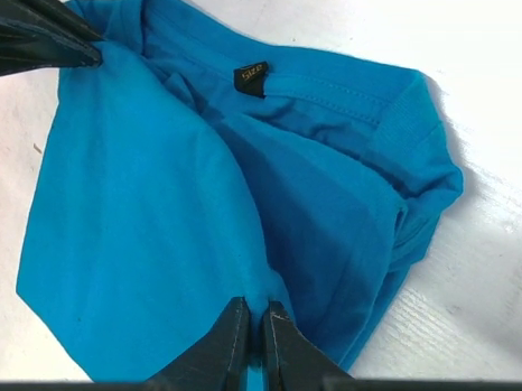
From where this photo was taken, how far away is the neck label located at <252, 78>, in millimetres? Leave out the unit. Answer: 195
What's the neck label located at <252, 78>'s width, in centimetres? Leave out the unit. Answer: 1.4
